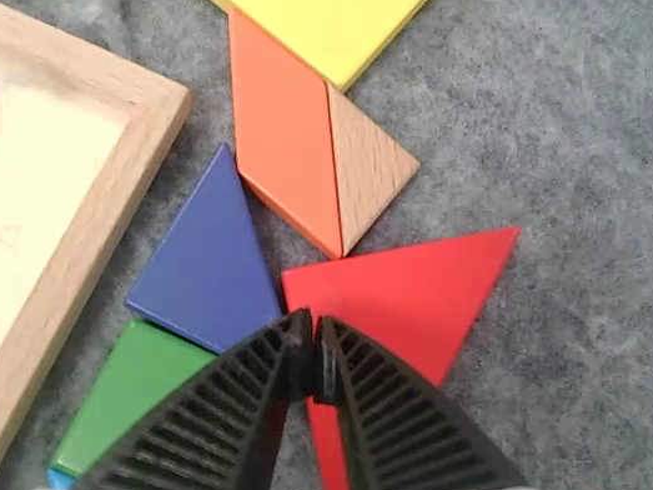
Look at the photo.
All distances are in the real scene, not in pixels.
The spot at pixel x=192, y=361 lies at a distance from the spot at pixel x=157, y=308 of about 1.6 centimeters.
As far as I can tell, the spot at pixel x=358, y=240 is 15.6 centimeters from the camera.
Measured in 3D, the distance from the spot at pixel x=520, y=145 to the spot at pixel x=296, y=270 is 8.0 centimeters.
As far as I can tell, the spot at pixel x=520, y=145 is 17.0 centimeters from the camera.
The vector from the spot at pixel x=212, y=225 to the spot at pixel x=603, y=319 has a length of 11.2 centimeters.
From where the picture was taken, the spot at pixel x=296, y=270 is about 14.6 centimeters away.
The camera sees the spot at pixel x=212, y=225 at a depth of 14.4 centimeters.
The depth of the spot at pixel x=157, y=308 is 13.7 centimeters.
